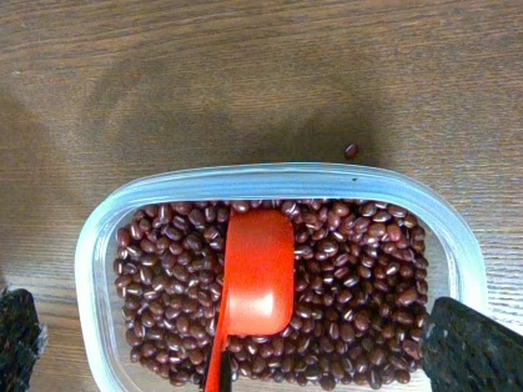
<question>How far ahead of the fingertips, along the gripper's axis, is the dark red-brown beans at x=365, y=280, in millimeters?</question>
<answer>69 millimeters</answer>
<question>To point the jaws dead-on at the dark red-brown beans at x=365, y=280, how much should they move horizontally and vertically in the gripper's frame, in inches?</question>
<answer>Right by 2.2 inches and down by 1.9 inches</answer>
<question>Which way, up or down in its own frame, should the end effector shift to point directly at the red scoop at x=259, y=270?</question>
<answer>Down</answer>
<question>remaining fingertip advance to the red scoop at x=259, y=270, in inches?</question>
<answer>2.1 inches</answer>
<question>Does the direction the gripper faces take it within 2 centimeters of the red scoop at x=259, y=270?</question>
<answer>No</answer>
